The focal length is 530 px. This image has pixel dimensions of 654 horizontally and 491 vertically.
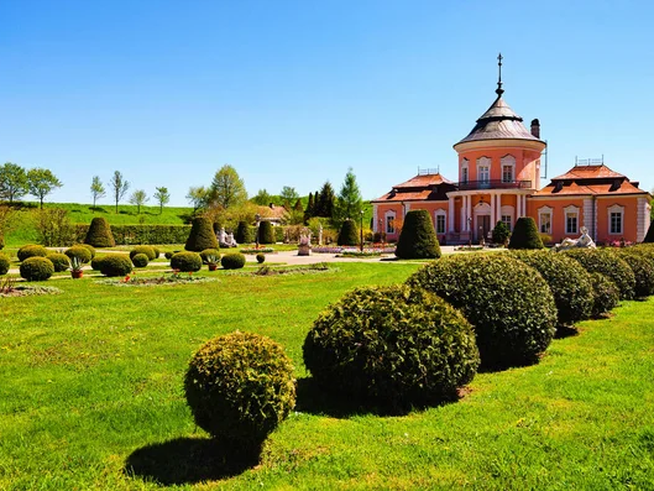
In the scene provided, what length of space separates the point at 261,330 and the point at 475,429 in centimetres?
480

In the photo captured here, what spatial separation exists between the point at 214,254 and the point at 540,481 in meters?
19.6

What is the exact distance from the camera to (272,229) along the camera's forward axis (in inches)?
1997

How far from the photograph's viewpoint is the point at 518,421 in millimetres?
4779

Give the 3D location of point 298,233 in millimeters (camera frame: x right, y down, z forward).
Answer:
(-2720, -1180, 50344)

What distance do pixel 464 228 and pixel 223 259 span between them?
26209 millimetres

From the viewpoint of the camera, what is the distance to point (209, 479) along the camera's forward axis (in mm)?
3790

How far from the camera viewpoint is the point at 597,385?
5785 mm

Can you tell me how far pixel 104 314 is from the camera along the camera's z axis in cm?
1032

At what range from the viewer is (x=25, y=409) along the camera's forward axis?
17.0 feet

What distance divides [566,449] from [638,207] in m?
39.1

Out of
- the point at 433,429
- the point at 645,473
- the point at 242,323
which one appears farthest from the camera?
the point at 242,323

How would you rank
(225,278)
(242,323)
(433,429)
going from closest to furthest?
1. (433,429)
2. (242,323)
3. (225,278)

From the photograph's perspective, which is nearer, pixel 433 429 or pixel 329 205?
pixel 433 429

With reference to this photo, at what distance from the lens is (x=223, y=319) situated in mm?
9802

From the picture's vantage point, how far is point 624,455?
399 cm

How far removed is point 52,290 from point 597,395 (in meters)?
13.3

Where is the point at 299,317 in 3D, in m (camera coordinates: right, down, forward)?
(-0.52, 1.38, 10.12)

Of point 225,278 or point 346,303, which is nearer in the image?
point 346,303

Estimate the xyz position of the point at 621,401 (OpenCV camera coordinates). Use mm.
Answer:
(2939, 1556, 5223)

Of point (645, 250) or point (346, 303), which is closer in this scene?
point (346, 303)

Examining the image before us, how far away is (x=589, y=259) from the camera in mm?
10803

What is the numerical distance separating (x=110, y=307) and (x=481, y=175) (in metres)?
36.9
